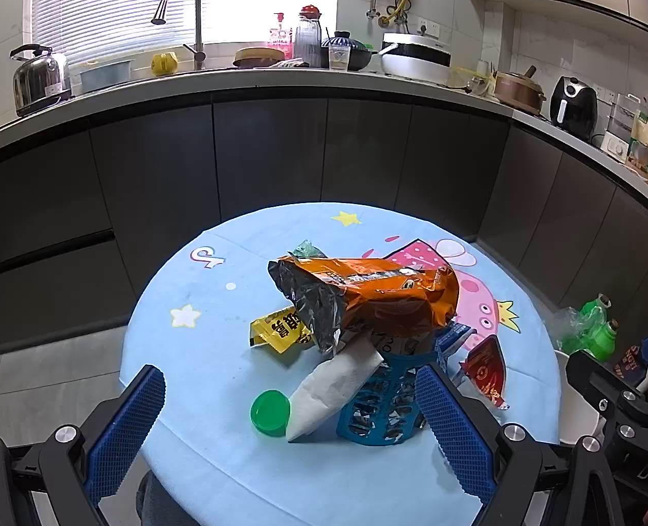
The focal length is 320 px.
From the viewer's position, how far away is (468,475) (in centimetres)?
6.7

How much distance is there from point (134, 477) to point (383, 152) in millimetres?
1308

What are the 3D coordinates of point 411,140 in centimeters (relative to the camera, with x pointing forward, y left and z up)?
(108.6, -33.4, 45.8)

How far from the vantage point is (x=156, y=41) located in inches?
36.48

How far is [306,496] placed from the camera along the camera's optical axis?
0.650 feet

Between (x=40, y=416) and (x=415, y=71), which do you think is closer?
(x=40, y=416)

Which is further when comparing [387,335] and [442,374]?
[387,335]

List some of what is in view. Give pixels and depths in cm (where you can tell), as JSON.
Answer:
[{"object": "yellow packet", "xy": [280, 331], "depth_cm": 30.8}, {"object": "green cap", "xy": [271, 413], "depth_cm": 25.0}, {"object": "white tissue", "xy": [331, 395], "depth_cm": 22.2}, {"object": "small blue mesh basket", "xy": [378, 410]}, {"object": "orange foil snack bag", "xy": [383, 298], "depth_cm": 18.9}, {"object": "round table", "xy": [219, 451], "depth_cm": 22.0}]

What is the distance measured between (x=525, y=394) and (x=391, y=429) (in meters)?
0.185

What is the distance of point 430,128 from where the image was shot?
108.7cm

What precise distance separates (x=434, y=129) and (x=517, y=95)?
68.7 cm

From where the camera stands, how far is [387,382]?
0.723 feet

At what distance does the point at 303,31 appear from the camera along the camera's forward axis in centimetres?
97.8

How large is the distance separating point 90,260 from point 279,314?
824 millimetres

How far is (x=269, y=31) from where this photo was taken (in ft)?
3.537

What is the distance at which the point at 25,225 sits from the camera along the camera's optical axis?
0.608 metres

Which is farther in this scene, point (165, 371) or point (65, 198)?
point (65, 198)

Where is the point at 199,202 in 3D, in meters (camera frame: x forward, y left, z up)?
(0.871, 0.363, 0.183)
